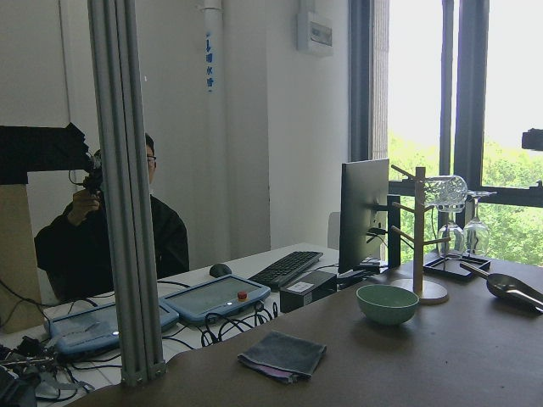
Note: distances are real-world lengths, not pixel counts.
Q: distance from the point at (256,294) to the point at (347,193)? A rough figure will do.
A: 15 inches.
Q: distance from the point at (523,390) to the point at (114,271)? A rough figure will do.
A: 25 inches.
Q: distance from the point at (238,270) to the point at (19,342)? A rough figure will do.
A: 26 inches.
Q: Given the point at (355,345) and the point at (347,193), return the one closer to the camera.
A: The point at (355,345).
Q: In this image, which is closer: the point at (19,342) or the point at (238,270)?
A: The point at (19,342).
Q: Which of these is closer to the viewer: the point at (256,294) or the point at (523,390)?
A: The point at (523,390).
